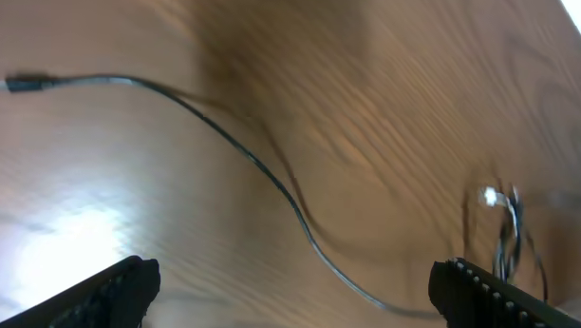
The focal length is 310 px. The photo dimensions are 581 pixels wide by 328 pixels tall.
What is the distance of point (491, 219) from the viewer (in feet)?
1.380

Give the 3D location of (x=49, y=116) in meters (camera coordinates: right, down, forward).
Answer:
(-0.181, -0.036, 0.234)

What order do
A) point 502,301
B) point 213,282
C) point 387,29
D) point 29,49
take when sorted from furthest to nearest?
1. point 387,29
2. point 213,282
3. point 29,49
4. point 502,301

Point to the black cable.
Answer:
(274,181)

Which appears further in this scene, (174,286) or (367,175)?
(367,175)

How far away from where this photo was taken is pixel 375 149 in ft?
1.106

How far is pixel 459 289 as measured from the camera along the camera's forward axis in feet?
0.282

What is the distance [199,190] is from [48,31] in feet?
0.529

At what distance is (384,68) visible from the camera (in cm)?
32.6

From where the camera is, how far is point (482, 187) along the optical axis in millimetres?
406

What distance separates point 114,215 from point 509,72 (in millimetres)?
479

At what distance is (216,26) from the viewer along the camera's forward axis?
10.39 inches

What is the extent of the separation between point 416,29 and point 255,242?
28.3 centimetres

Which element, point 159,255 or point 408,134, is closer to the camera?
point 159,255

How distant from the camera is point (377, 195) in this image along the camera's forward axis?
1.139 ft

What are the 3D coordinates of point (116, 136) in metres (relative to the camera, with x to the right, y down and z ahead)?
(-0.141, -0.022, 0.251)

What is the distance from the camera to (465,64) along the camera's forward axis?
0.364 m

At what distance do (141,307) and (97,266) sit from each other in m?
0.205
